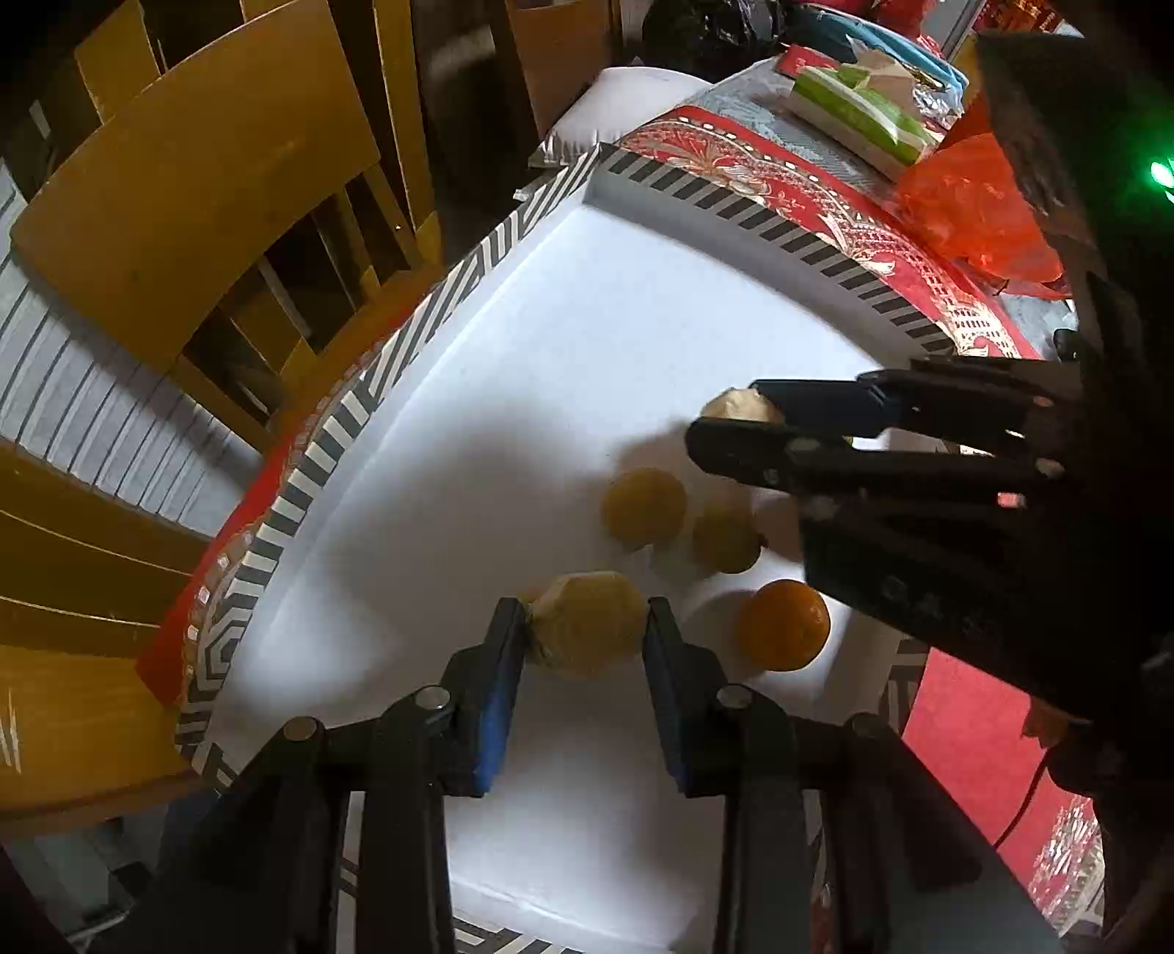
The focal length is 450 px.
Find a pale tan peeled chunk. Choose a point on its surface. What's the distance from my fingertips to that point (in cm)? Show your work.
Where the fingertips would meet: pixel (582, 611), depth ~ 13.1 cm
Pale tan peeled chunk: pixel (588, 617), depth ~ 10.8 cm
Forward = object depth - fingertip depth = 10.8 - 13.1 = -2.3 cm
Right of the fingertips ~ 0.2 cm
Down from the fingertips ~ -0.5 cm
Distance = sqrt(forward**2 + right**2 + down**2) = sqrt((-2.3)**2 + 0.2**2 + (-0.5)**2) = 2.4 cm
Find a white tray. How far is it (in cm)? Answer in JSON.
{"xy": [569, 362], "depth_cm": 17.8}
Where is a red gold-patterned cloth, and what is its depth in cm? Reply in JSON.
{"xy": [711, 147], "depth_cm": 25.5}
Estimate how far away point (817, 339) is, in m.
0.200
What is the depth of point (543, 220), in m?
0.182
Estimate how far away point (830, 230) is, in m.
0.239
